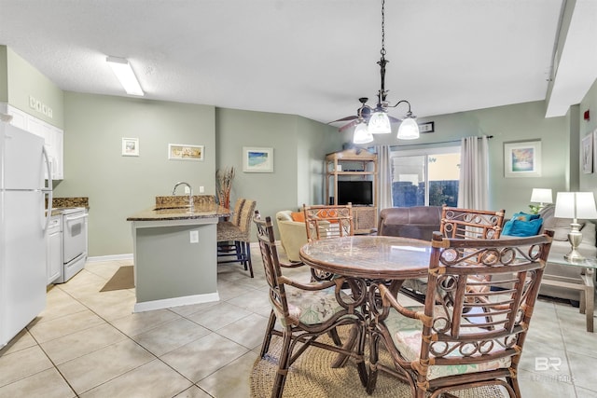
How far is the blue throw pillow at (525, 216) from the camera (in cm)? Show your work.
Opposite edges: (512, 215), (540, 218)
True size ≈ 35.7 cm
Size in pixels = sqrt((540 - 512)^2 + (218 - 215)^2) = 28 px
Focal length ≈ 290 px
Depth = focal length * true size / size in pixels = 290 * 35.7 / 28 = 369.8 cm
